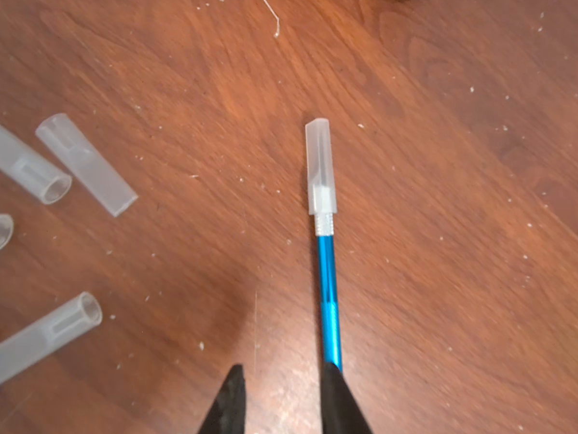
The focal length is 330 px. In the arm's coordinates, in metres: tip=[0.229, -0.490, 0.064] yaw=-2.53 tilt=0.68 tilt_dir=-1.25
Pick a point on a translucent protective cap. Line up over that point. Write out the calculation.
Translucent protective cap: at (57, 131)
Spot straight below the gripper: (261, 334)
Gap right in the picture ≈ -0.083 m
Gap up in the picture ≈ 0.078 m
Picture right, in the arm's axes = (cos(yaw), sin(yaw)) = (cos(-2.53), sin(-2.53)) = (-0.819, -0.574)
Picture up, in the arm's axes = (-sin(yaw), cos(yaw)) = (0.574, -0.819)
Move = gap right * picture right + gap up * picture up = -0.083 * (-0.819, -0.574) + 0.078 * (0.574, -0.819) = (0.113, -0.016) m
Target = tip + move = (0.229, -0.490) + (0.113, -0.016) = (0.342, -0.506) m
Length of the move = sqrt(0.113^2 + (-0.016)^2) = 0.114 m
Lined up before moving (within 0.02 m)? 0.114 >= 0.02, so no
